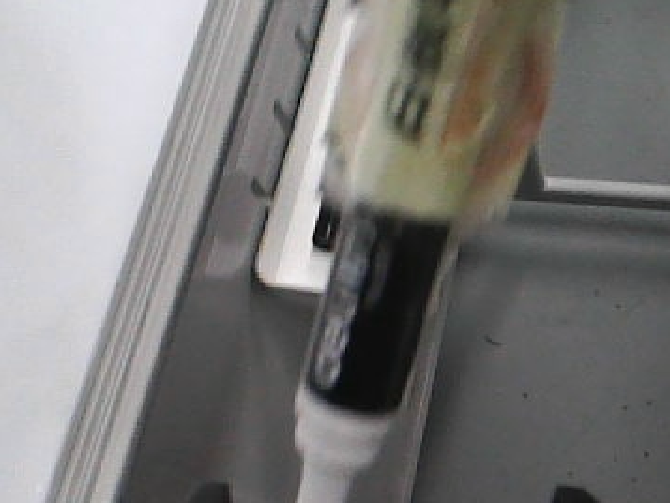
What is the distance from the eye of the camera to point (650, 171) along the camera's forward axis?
1.11 metres

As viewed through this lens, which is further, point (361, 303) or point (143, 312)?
point (143, 312)

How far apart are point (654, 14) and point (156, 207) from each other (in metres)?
1.07

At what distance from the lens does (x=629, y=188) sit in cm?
102.7

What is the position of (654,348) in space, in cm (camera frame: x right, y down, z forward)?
(36.2, 10.9, 102.9)

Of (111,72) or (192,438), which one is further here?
(192,438)

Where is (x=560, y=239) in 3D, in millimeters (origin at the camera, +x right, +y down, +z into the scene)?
(275, -15, 1116)

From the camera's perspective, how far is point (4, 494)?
24.6 centimetres

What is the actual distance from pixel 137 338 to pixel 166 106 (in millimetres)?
73

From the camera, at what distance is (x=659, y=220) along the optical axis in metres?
1.09

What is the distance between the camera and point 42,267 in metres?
0.26

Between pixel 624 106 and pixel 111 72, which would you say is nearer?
pixel 111 72

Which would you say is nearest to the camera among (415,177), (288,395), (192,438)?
(415,177)

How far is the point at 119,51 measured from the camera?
0.29 metres

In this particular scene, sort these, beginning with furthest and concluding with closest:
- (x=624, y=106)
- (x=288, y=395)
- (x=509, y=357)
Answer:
(x=624, y=106) > (x=509, y=357) > (x=288, y=395)

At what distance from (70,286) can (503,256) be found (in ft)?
2.98

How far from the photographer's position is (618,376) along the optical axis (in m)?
1.03

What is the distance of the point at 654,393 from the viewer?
100.7 cm

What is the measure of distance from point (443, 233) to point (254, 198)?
309 millimetres

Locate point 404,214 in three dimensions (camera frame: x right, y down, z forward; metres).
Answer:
(0.009, -0.005, 0.116)

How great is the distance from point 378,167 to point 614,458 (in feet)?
3.14

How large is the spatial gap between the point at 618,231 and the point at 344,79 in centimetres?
102.7

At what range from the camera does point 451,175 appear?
11.4 centimetres
